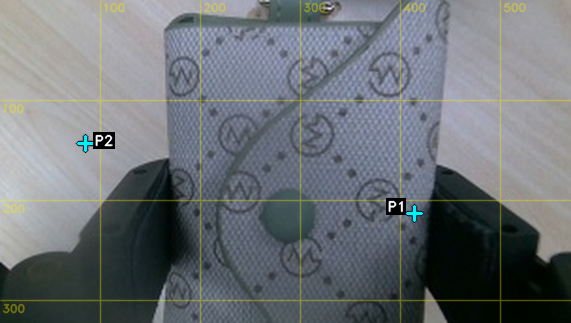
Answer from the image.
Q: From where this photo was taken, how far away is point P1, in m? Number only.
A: 0.080
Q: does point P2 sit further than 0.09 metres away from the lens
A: yes
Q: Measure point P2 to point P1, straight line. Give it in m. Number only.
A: 0.157
